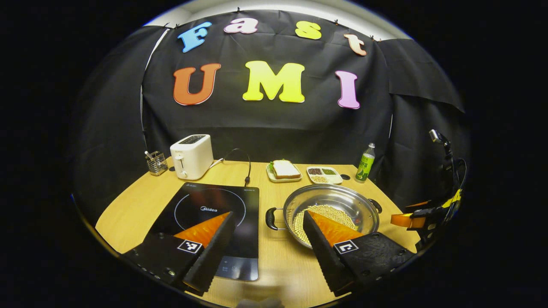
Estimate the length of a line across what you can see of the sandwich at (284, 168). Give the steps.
True size ≈ 10.4 cm
Edge pixels: (271, 169), (296, 168)
Size in pixels = √((296 − 271)² + (169 − 168)²) = 25 px
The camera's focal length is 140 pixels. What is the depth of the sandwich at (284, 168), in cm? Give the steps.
Depth = focal length × true size ÷ size in pixels = 140 × 10.4 ÷ 25 = 58.2 cm
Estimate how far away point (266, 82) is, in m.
0.607
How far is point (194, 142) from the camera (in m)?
0.482
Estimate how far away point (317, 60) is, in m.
0.565
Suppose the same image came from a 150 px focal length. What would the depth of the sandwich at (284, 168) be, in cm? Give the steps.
Depth = focal length × true size ÷ size in pixels = 150 × 10.4 ÷ 25 = 62.4 cm
